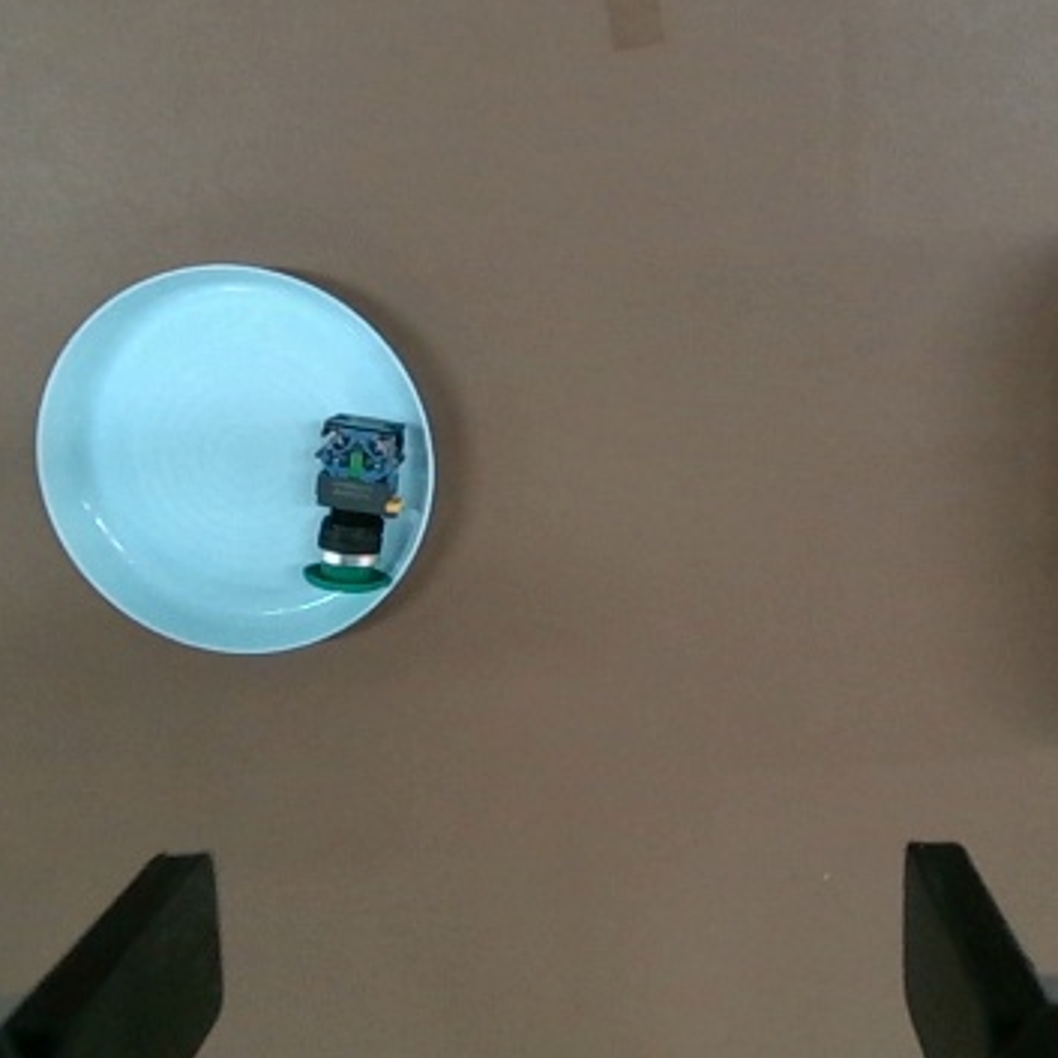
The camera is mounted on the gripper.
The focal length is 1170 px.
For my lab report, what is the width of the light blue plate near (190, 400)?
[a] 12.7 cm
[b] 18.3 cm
b
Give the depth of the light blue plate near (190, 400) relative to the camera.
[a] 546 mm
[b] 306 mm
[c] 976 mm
a
